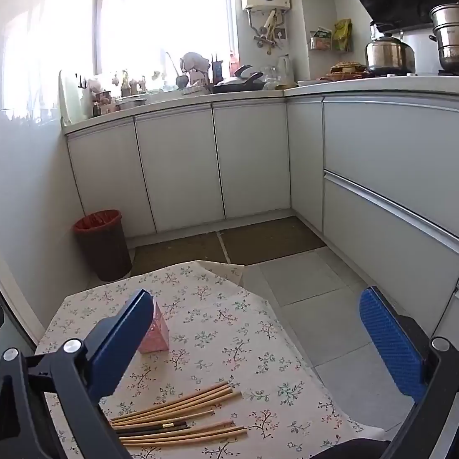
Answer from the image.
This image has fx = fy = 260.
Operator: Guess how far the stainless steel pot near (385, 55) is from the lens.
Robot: 784mm
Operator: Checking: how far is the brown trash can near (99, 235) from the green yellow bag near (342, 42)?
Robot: 1779mm
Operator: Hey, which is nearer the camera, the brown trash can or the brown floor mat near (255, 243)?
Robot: The brown trash can
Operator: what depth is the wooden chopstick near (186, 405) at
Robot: 346mm
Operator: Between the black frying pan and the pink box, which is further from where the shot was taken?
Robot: The black frying pan
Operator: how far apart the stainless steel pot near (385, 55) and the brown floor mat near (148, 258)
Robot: 1489mm
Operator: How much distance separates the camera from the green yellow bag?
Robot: 1308mm
